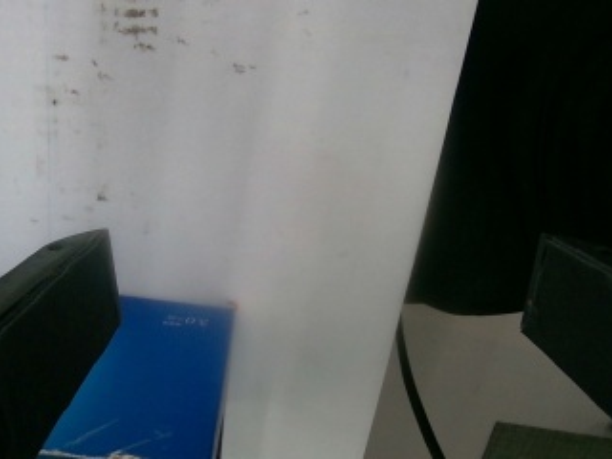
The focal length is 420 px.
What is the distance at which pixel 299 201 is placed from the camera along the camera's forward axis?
1.089ft

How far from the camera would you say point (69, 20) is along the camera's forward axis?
0.911 ft

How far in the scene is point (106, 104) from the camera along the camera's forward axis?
29.6 centimetres

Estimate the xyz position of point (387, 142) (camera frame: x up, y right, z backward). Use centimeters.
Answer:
(6.7, 6.2, -32.6)

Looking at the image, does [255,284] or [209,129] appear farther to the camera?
[255,284]

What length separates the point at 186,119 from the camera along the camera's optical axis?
0.30m

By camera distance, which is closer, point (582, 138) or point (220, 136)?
point (220, 136)

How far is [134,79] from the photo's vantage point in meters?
0.29

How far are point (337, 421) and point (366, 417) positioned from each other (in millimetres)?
28

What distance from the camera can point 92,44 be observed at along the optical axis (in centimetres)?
28.4

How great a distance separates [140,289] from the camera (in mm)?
339

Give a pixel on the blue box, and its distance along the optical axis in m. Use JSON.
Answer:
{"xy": [152, 381], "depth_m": 0.244}

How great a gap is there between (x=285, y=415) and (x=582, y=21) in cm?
45.7

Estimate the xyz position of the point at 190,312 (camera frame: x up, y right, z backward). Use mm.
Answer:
(-68, -94, -332)

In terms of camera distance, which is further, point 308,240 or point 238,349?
point 238,349

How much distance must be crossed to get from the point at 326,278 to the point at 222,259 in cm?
8.8

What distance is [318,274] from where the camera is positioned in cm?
35.2

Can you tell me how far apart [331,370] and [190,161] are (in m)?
0.22
